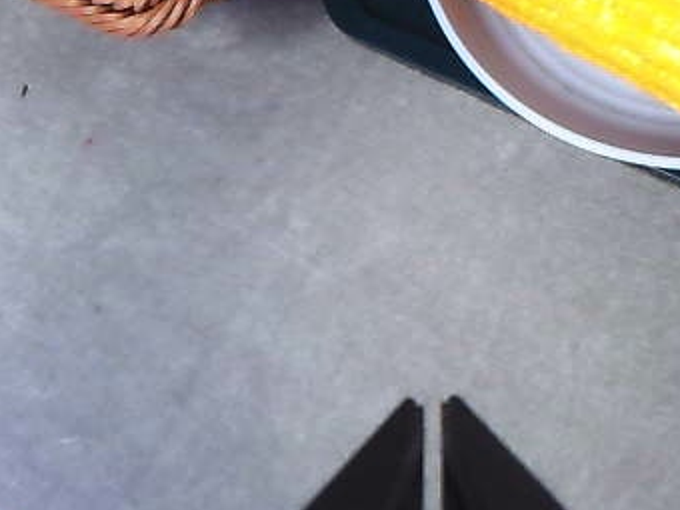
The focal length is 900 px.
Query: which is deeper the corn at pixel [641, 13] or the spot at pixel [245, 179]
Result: spot at pixel [245, 179]
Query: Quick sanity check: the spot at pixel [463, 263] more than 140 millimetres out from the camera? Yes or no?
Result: yes
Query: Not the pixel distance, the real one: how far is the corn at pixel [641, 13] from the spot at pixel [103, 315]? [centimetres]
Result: 23.2
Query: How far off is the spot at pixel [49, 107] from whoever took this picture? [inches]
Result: 15.4
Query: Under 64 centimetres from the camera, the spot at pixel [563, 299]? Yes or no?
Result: yes
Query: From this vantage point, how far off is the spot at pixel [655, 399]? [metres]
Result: 0.277
